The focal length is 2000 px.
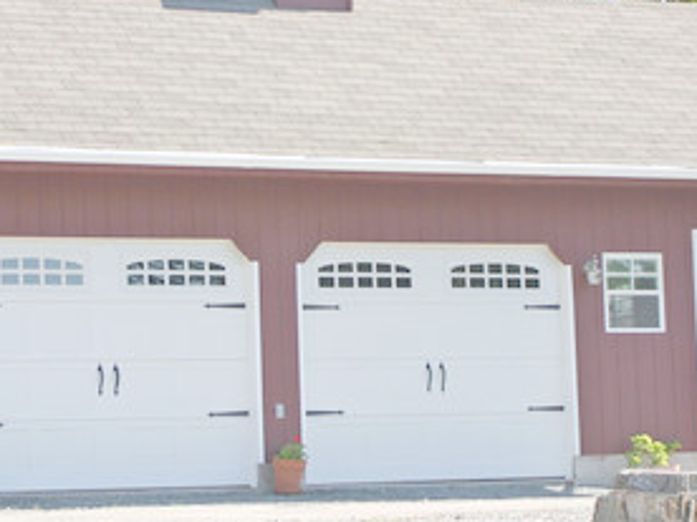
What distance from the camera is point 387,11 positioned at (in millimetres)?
18736

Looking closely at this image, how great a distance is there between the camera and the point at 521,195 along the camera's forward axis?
16.5 m

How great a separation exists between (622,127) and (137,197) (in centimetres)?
460

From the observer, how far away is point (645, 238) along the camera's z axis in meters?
17.0

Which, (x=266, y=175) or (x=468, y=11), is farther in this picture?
(x=468, y=11)

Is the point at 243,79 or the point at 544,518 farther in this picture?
the point at 243,79

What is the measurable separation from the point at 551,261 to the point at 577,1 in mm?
4413

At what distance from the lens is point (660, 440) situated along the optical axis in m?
17.0

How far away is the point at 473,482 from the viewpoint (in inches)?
642

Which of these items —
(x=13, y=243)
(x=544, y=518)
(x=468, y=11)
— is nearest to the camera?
(x=544, y=518)

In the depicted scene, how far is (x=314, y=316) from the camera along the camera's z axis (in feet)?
51.9

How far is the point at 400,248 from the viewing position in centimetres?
1614

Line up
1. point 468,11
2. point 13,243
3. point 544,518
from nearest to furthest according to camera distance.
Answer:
point 544,518 < point 13,243 < point 468,11

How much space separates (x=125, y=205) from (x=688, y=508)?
6.07 meters

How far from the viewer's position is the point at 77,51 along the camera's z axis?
1616 centimetres

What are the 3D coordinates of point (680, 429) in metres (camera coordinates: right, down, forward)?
(2.81, 1.43, 17.03)

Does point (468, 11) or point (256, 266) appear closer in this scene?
point (256, 266)

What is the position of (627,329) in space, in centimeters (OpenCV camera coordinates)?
(236, 57, 1694)

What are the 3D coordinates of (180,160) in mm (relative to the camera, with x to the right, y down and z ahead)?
(-1250, -752, 14850)

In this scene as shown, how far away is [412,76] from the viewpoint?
17.4 meters

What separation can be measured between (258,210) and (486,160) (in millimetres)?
1899

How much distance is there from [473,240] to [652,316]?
5.95 feet

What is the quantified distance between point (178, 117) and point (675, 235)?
452 cm
